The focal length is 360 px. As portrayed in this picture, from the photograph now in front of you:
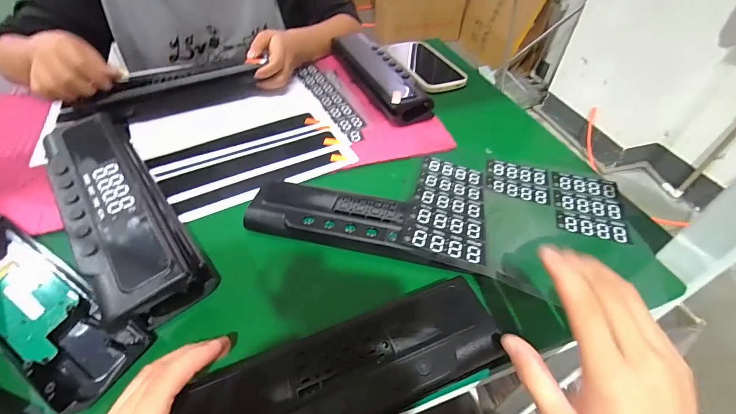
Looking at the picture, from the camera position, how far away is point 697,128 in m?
1.40

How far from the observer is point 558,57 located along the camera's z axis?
1.95 meters

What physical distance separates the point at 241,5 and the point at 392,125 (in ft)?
1.21

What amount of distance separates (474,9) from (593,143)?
124.7cm

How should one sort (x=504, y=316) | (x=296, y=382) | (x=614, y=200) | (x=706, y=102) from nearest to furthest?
(x=296, y=382), (x=504, y=316), (x=614, y=200), (x=706, y=102)

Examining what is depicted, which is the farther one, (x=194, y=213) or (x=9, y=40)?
(x=9, y=40)

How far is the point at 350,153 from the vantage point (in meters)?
0.46

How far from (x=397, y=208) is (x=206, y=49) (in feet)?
1.65

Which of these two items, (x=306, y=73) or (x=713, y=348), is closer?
(x=306, y=73)

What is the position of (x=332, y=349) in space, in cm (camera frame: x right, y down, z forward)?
(-2.6, 10.4, 26.1)

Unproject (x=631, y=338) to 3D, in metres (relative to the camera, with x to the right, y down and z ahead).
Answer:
(0.154, 0.077, 0.208)

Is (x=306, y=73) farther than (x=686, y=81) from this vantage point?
No

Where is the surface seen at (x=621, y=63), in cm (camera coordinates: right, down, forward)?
(105.4, -59.7, 148.5)

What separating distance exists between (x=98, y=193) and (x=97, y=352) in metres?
0.14

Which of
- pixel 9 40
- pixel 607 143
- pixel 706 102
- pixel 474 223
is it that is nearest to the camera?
pixel 474 223

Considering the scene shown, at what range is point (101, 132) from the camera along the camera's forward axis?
0.36 meters

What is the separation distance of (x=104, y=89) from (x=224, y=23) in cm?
27.0

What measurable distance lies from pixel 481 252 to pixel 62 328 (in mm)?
364

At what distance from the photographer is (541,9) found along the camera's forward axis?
6.158ft

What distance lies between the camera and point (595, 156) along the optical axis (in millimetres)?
1682

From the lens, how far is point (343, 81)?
0.58 m

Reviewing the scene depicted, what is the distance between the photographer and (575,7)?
1764mm

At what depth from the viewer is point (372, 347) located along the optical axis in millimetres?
265
